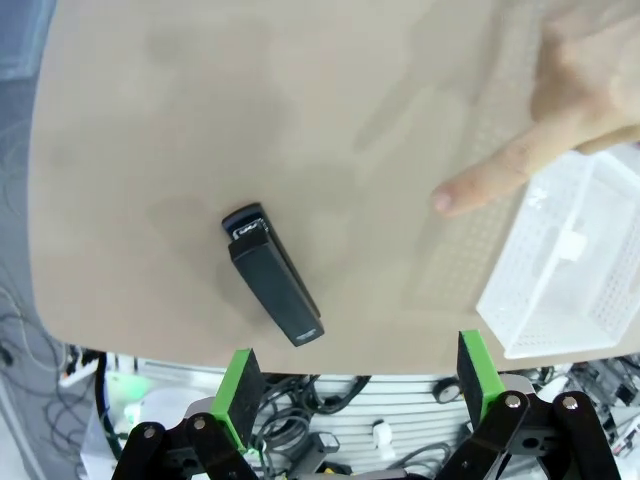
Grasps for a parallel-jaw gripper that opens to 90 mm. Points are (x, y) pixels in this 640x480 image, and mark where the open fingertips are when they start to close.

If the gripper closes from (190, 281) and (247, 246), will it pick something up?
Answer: No

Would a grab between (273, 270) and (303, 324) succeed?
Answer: No

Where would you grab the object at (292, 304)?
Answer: [[249, 296], [306, 267]]

